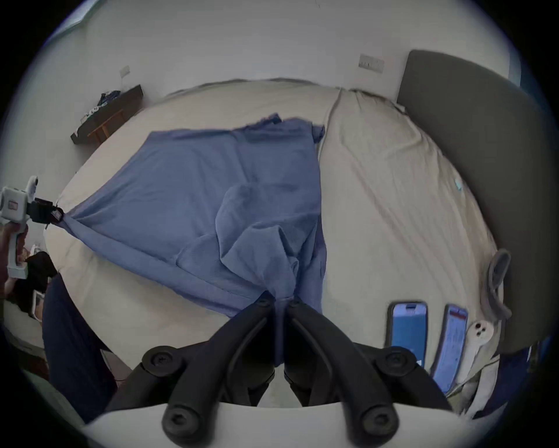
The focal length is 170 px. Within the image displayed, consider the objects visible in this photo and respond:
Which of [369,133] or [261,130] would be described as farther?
[369,133]

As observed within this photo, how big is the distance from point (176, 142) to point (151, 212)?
268mm

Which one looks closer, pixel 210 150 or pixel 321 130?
pixel 210 150

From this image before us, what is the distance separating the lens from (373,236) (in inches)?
9.28

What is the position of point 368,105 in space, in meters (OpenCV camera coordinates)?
(0.465, -0.621, 0.638)

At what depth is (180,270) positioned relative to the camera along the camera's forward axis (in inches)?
7.38

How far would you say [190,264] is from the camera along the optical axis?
192 millimetres

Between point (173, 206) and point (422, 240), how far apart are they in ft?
1.477

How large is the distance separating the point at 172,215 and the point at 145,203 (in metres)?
0.094

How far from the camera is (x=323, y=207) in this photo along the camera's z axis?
265 millimetres

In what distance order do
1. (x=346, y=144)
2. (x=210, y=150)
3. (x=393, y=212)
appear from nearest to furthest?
(x=393, y=212)
(x=210, y=150)
(x=346, y=144)

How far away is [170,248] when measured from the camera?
8.32 inches

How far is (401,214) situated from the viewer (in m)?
0.259

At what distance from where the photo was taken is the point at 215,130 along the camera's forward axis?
39.1 cm

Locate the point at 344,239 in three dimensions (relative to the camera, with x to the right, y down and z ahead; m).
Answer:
(0.098, 0.022, 0.235)

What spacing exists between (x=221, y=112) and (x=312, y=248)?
61.8cm

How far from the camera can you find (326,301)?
0.188m

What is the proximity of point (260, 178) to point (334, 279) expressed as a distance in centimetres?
19.7

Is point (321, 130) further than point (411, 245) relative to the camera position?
Yes

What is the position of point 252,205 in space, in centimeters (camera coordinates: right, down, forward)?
(-3.7, -2.7, 23.0)

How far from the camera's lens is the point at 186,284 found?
0.580 ft

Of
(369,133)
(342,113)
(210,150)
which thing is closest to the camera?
(210,150)

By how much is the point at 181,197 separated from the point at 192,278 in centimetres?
15.5
